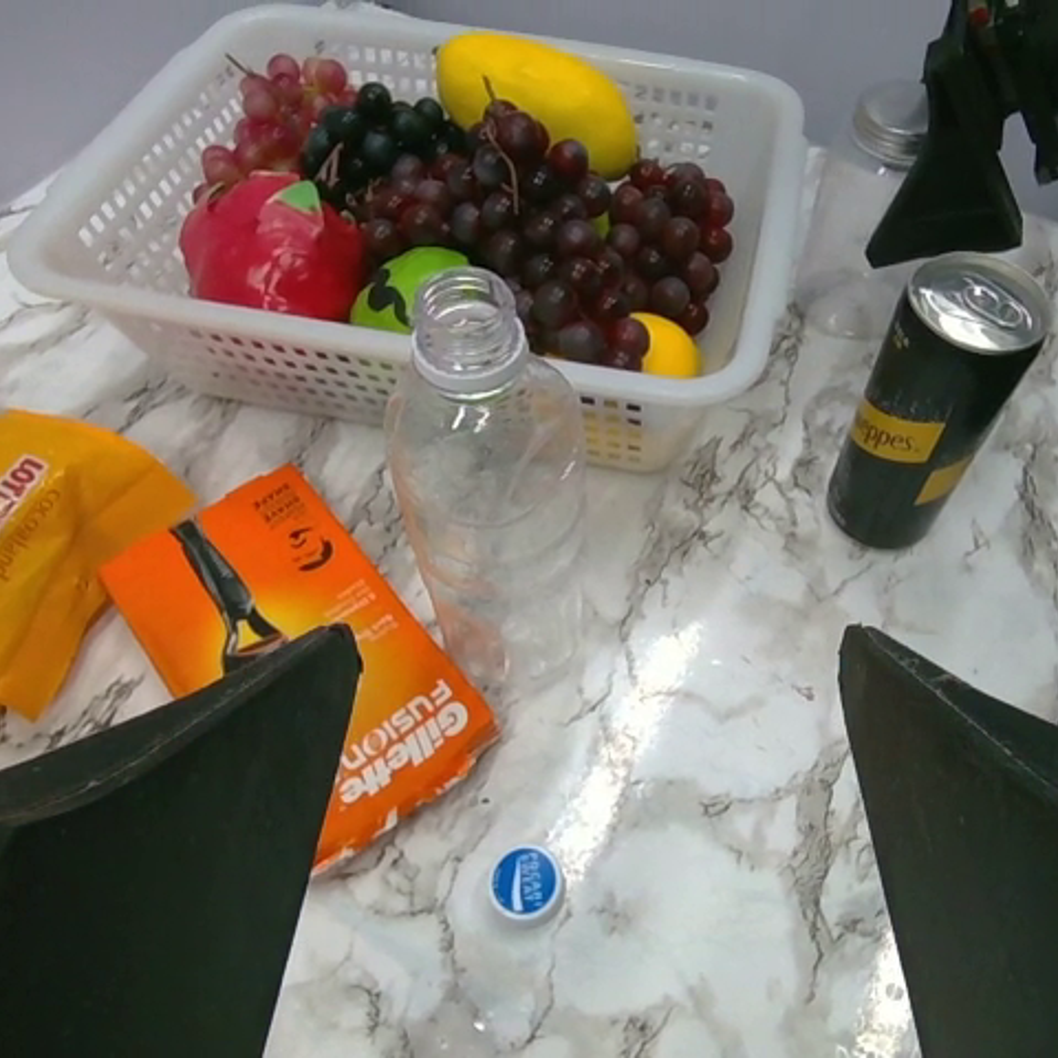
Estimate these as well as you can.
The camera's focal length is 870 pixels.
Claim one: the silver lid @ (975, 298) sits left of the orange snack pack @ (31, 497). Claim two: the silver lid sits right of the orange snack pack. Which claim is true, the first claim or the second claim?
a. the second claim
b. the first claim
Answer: a
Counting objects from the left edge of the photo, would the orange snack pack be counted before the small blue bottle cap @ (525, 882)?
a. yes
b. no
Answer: a
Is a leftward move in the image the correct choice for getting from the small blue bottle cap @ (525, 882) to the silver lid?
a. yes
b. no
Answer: b
